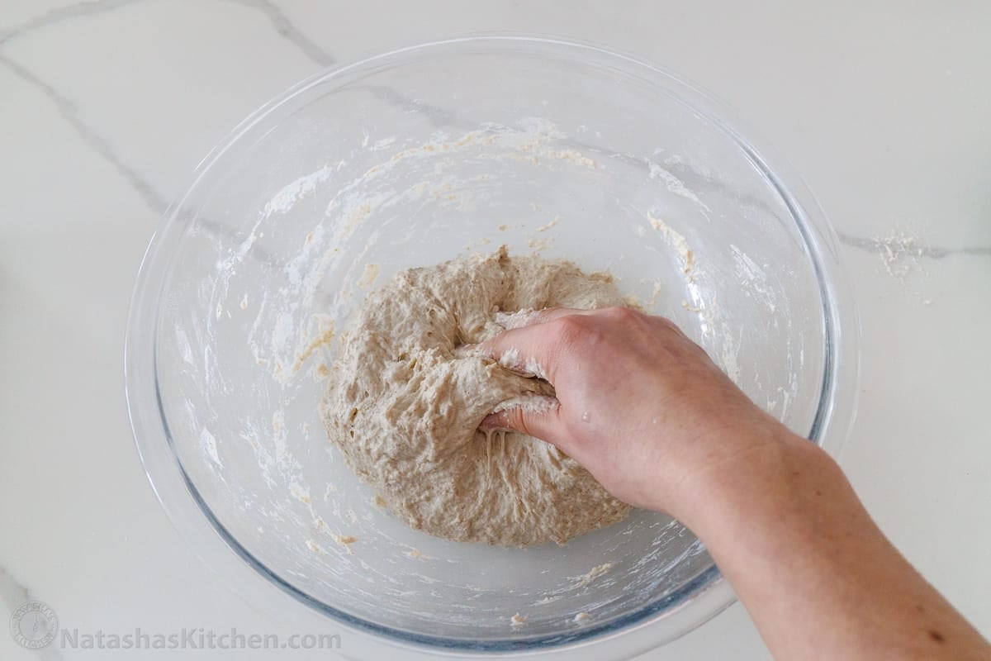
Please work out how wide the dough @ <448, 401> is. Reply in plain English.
I'd estimate 13.4 centimeters.

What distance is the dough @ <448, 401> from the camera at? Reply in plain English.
37.1 centimeters or so.

